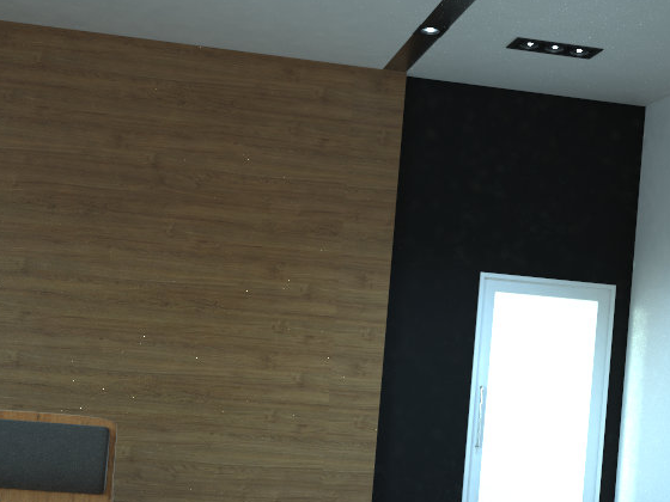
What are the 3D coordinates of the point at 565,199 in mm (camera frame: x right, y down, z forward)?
(1942, -432, 9050)

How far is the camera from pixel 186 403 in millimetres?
8246

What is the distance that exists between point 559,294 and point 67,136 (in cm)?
421

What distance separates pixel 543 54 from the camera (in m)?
8.02

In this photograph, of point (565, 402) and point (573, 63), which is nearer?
point (573, 63)

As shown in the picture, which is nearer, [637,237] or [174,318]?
[174,318]

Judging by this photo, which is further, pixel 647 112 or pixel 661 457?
pixel 647 112

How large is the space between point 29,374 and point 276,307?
78.2 inches

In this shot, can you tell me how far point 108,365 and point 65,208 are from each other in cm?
125

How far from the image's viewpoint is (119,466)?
8.10 metres

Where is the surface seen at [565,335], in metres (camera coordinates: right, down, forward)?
(1.95, 0.72, 8.97)

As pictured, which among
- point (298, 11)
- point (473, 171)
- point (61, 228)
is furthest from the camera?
point (473, 171)

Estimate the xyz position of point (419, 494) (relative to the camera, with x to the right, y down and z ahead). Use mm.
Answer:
(697, 2005, 8609)

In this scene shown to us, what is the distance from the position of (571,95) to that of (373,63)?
68.5 inches

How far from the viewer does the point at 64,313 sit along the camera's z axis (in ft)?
26.7

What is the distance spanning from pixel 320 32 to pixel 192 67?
1.16m

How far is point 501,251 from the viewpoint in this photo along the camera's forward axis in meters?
8.91

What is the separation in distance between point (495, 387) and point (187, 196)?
2.99 m

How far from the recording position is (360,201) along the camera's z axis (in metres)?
8.63

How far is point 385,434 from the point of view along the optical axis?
8.60 m

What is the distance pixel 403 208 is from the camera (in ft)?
28.9

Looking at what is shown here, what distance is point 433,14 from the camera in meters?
7.36

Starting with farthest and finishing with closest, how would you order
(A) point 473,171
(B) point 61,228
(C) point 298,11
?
(A) point 473,171, (B) point 61,228, (C) point 298,11
